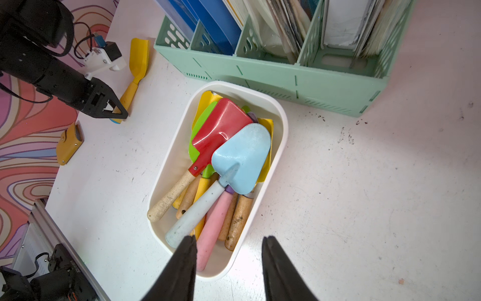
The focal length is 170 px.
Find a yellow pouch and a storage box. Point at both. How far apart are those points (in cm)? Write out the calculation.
Yellow pouch: pixel (69, 143), depth ≈ 49.1 cm
Storage box: pixel (284, 122), depth ≈ 20.6 cm
Difference in the image plane ≈ 53.8 cm
Depth difference = 49.1 − 20.6 = 28.5 cm
Straight-line distance = √(difference in the image plane² + depth difference²) = √(53.8² + 28.5²) = 60.9 cm
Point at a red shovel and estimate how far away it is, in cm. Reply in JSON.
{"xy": [221, 125], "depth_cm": 25.2}
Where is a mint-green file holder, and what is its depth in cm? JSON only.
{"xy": [273, 75], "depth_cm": 21.9}
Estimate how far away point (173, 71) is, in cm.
38.7
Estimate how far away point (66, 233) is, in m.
0.464
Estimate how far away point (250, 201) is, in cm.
25.3
